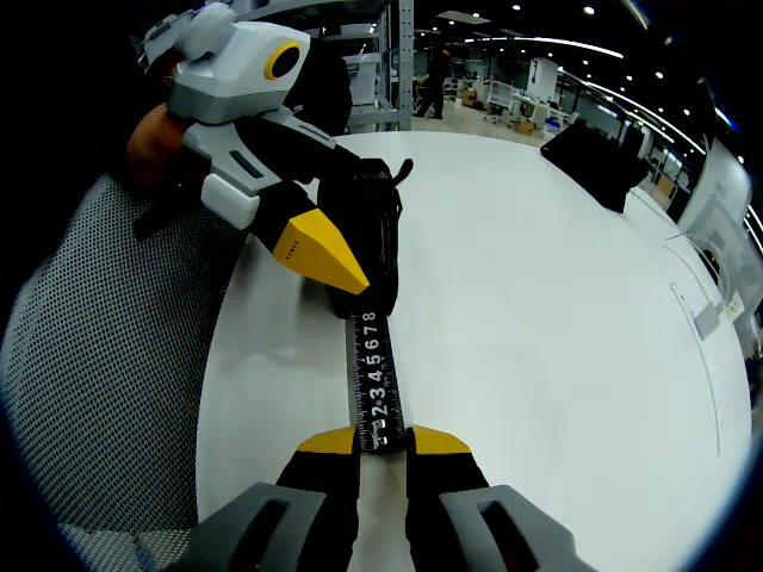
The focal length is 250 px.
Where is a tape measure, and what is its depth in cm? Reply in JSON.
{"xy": [370, 346], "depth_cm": 13.8}
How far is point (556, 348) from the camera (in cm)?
14.2
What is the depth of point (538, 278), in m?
0.176
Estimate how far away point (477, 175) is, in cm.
27.1
